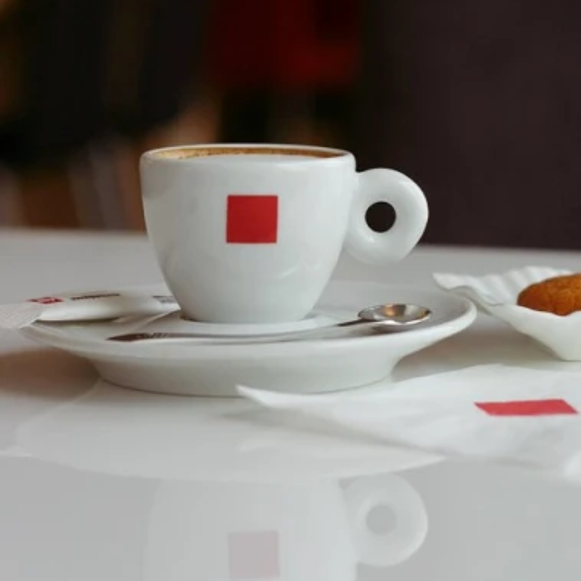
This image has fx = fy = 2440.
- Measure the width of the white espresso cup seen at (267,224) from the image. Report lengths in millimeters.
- Approx. 59 millimeters.
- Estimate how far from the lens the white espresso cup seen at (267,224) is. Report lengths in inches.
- Approx. 31.4 inches.
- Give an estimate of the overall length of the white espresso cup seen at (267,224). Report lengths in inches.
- Approx. 3.6 inches.
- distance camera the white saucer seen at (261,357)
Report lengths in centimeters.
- Approx. 73.5 centimeters.
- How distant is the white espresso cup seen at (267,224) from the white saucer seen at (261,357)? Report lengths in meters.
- Approx. 0.073 meters.
